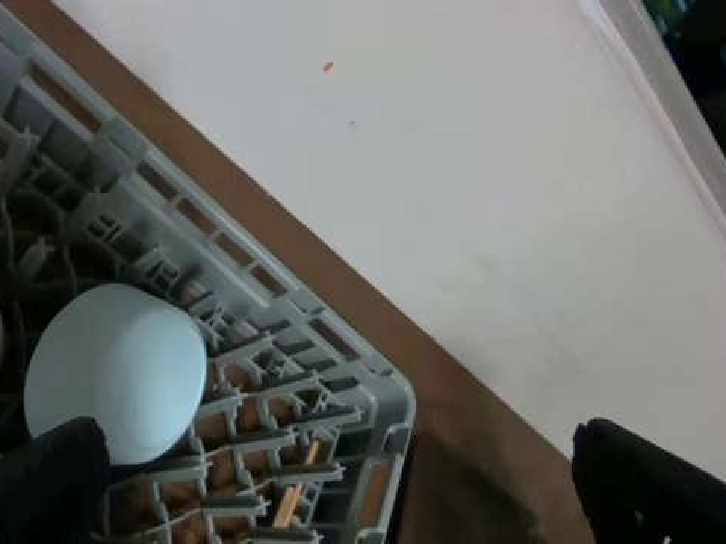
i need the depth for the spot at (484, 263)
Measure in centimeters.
57.7
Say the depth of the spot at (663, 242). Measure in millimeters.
504
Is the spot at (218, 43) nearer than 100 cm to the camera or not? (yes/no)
yes
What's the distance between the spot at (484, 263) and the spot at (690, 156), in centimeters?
21.9
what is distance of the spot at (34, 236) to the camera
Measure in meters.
0.346
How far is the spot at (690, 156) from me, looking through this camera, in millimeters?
443
